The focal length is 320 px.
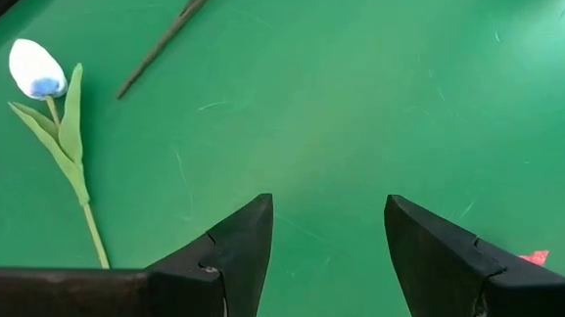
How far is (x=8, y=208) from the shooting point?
0.825 ft

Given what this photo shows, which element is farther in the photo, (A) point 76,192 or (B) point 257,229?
(A) point 76,192

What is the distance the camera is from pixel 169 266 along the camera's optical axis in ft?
0.201

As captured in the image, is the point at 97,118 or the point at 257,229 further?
the point at 97,118

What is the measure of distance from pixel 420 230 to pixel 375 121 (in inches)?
7.84

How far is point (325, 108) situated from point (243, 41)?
93 mm

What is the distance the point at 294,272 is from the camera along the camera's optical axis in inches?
9.75

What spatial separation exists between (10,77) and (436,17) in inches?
14.91

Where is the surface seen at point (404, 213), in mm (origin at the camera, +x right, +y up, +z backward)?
(35, -16, -89)

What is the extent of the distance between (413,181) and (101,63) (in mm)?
284

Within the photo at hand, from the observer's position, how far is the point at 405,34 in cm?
28.0

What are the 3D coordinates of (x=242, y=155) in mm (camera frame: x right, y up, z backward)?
(-33, 3, -262)

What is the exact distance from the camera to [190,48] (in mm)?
277

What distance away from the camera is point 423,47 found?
278 millimetres

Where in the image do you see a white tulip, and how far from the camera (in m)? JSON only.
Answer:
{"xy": [38, 68], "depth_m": 0.258}

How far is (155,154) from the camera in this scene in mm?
262

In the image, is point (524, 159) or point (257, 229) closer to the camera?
point (257, 229)

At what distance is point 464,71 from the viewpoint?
0.275 meters
